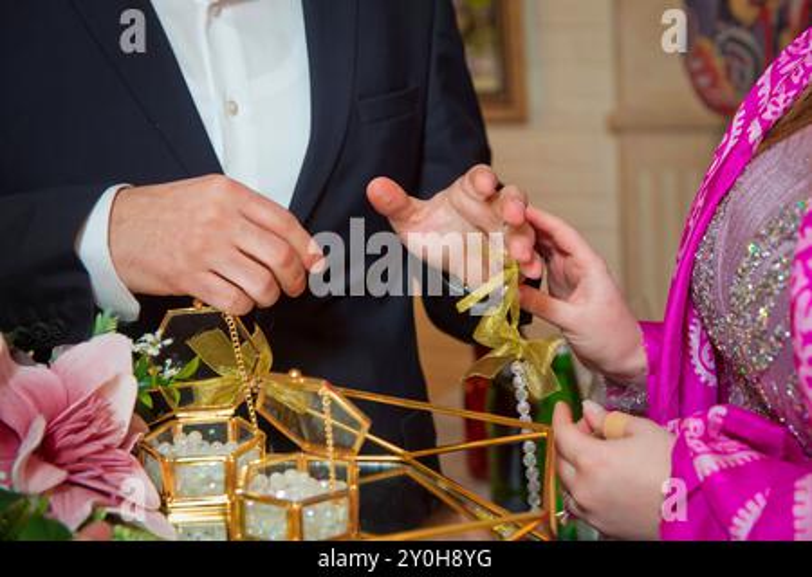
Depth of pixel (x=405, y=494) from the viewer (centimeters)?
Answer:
110.1 centimeters or so.
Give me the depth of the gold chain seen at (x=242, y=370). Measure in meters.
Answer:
Approximately 1.183 meters.
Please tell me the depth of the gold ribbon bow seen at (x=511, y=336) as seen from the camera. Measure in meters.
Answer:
I'd say 1.203 meters.
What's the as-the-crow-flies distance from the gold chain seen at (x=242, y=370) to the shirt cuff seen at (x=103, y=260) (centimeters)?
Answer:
Approximately 16.3 centimeters.
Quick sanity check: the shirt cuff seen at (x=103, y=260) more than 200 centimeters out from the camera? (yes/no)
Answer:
No
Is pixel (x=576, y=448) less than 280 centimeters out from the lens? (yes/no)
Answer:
Yes
